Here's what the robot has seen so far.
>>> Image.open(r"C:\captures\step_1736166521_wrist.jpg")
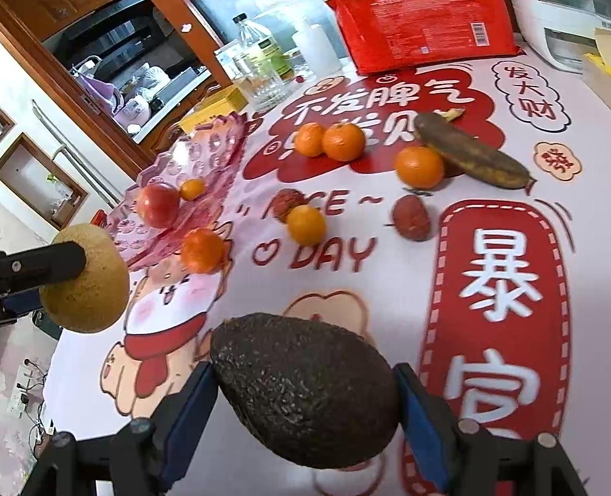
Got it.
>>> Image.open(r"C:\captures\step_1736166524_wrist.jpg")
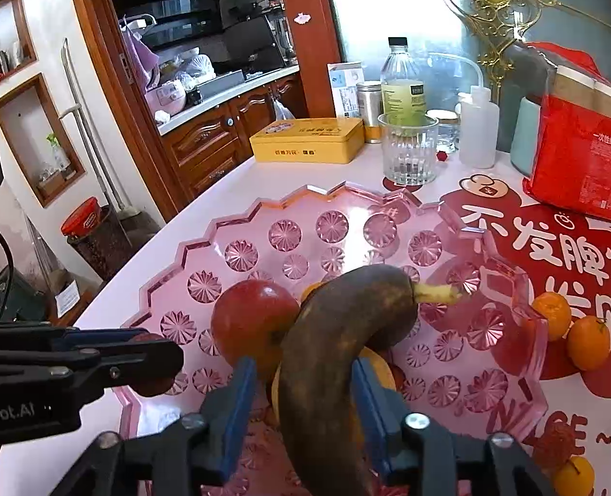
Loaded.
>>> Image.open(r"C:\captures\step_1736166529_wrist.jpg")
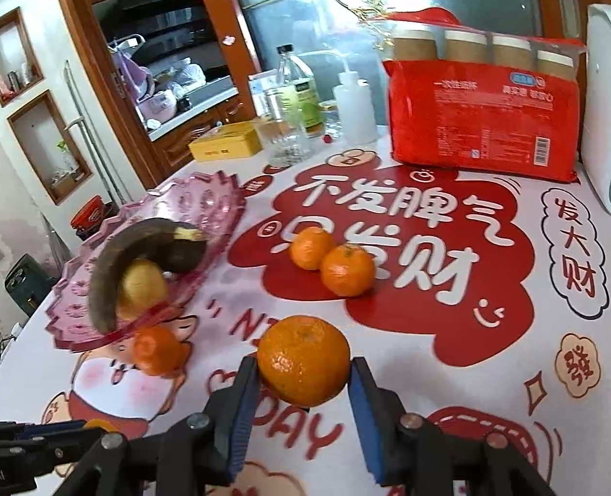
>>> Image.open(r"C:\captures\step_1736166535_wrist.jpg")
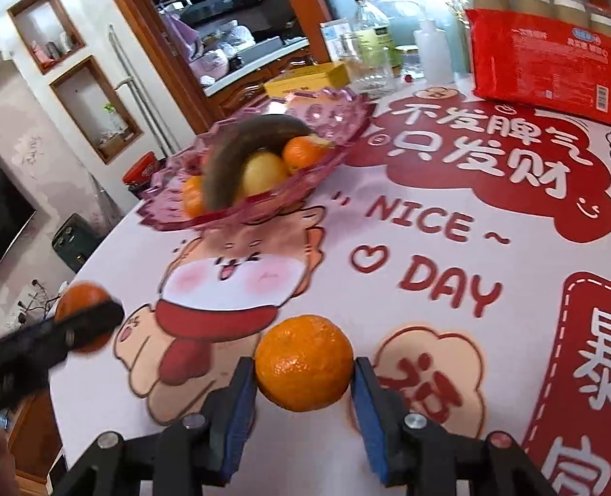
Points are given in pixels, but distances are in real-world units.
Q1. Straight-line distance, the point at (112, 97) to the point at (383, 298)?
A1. 1791 mm

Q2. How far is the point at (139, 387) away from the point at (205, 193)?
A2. 183 mm

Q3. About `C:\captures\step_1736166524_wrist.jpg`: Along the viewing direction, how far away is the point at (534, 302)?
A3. 183 mm

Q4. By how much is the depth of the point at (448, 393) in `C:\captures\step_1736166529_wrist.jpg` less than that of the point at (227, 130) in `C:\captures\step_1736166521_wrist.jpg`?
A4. 215 mm

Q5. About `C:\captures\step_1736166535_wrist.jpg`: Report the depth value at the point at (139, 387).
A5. 209 mm

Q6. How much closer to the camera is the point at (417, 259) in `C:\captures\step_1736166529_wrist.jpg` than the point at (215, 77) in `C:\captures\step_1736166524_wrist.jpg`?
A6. 1086 mm

